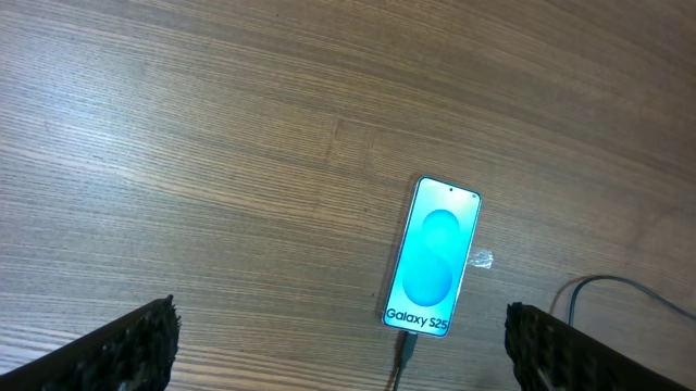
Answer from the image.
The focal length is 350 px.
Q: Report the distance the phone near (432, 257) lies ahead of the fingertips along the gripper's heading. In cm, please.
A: 20.8 cm.
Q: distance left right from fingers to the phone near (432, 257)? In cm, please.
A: Right 8.1 cm.
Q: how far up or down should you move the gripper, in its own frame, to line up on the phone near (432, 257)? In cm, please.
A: Down 13.0 cm.
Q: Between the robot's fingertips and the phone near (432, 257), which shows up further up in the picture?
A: The phone near (432, 257).
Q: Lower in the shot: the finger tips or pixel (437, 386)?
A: Pixel (437, 386).
